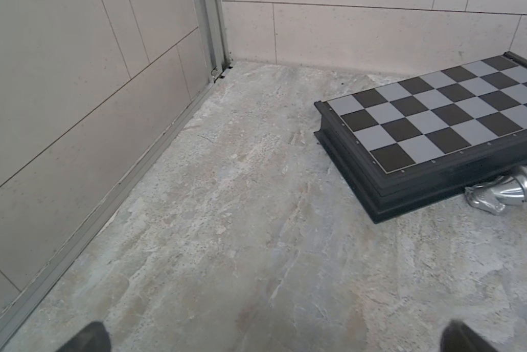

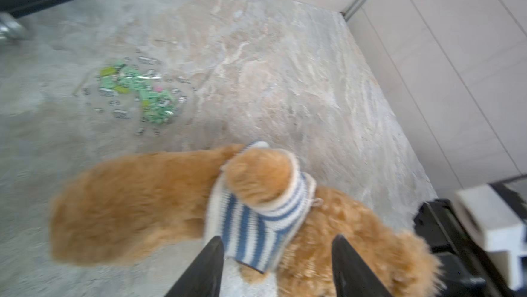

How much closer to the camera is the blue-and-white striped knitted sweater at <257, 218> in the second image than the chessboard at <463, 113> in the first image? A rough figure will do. 18 cm
